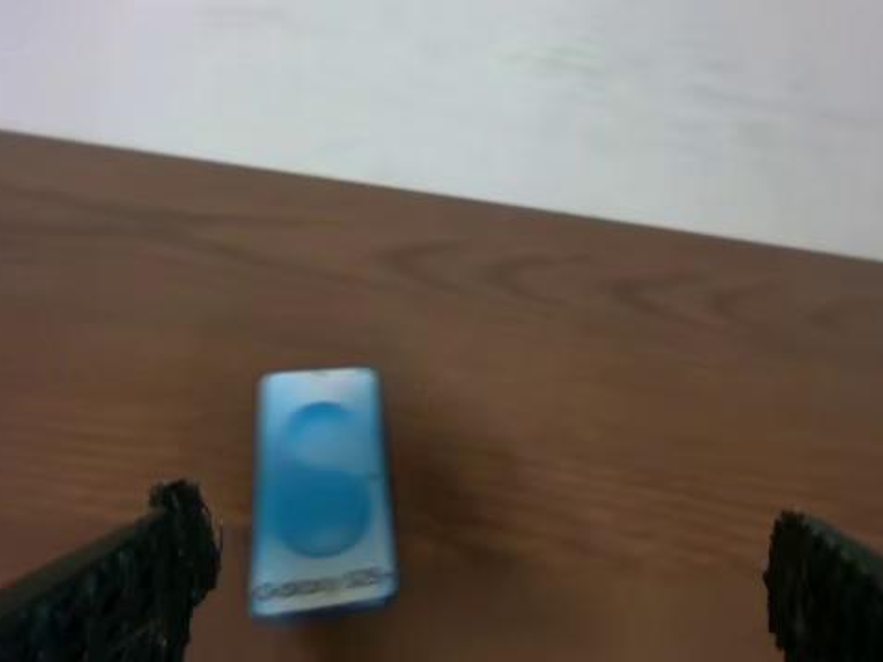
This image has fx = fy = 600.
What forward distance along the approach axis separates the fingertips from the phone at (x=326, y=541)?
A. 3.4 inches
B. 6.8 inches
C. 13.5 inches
B
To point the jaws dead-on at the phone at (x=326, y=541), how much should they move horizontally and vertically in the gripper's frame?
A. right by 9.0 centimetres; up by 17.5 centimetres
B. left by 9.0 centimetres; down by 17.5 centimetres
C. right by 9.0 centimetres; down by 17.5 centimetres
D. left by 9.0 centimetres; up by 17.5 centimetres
B
